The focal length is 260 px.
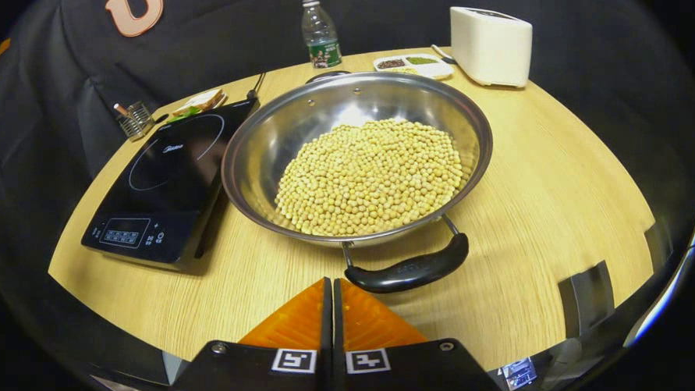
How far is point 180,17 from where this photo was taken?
420mm

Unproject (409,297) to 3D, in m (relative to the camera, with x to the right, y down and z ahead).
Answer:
(0.047, 0.088, 0.170)

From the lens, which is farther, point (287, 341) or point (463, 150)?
point (463, 150)

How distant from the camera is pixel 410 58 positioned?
0.493 meters

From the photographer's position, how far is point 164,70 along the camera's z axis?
0.553 metres

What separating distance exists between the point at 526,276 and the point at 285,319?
0.603 feet

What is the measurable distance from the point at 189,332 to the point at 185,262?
7.9cm

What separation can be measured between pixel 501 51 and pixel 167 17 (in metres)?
0.879

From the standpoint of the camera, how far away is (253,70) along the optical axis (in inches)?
25.35

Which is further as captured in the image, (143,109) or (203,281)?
(143,109)

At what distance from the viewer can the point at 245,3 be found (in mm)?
452

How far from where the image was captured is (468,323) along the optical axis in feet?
0.472

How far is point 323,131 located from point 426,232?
7.28 inches

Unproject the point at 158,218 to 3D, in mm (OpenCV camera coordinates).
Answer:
(-192, 32, 202)

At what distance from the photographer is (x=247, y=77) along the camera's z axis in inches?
24.59

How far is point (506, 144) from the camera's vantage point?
26.5 cm

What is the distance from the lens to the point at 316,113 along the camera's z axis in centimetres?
29.2

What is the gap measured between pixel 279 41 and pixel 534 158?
0.721 metres

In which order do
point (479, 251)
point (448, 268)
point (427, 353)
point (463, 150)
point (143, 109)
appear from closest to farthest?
1. point (427, 353)
2. point (448, 268)
3. point (479, 251)
4. point (463, 150)
5. point (143, 109)

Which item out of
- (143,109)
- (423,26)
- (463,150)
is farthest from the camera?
(423,26)

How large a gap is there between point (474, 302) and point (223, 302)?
0.674 ft

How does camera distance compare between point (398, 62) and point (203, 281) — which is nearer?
point (203, 281)

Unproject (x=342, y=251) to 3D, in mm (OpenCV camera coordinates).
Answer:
(-4, 55, 210)
